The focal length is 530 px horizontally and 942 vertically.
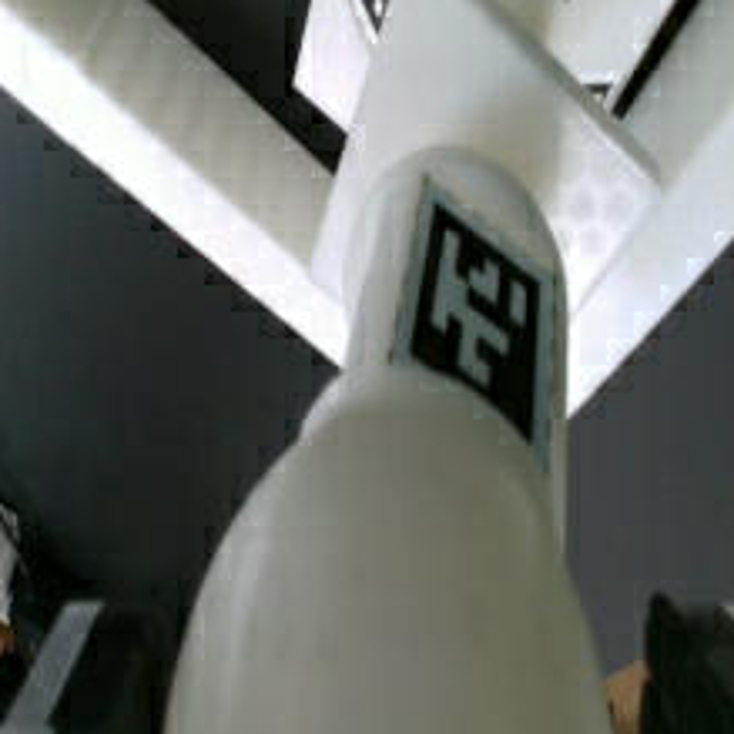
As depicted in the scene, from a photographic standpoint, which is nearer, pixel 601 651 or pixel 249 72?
pixel 249 72

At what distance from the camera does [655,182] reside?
104 mm

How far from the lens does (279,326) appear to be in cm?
24.1

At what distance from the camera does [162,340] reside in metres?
0.264

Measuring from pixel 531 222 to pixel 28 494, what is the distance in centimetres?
39.5

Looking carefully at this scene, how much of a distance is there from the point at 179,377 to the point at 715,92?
0.779 feet

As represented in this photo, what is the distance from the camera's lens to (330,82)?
16.5 cm

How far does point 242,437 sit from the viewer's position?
11.37 inches

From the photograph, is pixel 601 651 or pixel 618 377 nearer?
pixel 618 377

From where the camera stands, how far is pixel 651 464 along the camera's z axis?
0.764ft

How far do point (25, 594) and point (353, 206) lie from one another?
1.367 ft

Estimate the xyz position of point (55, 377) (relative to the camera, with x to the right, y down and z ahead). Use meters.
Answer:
(-0.175, 0.003, 0.300)

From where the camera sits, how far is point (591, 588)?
0.943 feet

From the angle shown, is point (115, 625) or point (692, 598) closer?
point (115, 625)

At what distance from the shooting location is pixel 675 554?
259mm

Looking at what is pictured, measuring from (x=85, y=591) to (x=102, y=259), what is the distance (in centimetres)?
26.4

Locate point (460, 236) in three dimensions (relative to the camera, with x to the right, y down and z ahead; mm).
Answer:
(17, -13, 94)

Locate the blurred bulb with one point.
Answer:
[393, 494]
